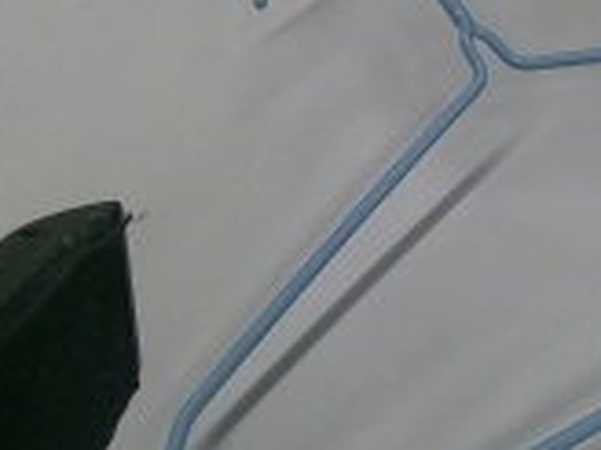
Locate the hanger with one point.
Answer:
(470, 42)

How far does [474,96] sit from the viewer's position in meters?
0.27

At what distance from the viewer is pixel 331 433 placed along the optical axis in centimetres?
21.3

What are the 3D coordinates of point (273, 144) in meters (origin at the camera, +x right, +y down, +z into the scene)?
(-0.008, -0.027, 0.268)

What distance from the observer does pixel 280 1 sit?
30.6 cm

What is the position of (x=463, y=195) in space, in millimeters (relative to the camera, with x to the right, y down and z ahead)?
(52, -9, 248)

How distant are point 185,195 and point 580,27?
155 mm

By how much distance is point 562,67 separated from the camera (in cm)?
27.2

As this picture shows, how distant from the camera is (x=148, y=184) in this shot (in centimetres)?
26.5

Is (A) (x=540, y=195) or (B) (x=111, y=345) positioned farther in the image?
(A) (x=540, y=195)

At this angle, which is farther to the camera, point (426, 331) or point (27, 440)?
point (426, 331)

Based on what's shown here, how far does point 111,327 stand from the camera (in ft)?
0.30

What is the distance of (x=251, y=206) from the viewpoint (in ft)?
0.84

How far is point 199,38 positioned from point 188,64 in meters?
0.01

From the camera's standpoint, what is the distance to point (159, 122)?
0.916ft

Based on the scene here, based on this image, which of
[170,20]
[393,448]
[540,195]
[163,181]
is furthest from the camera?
[170,20]

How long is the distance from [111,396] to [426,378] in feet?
0.46

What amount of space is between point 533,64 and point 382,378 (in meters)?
0.13
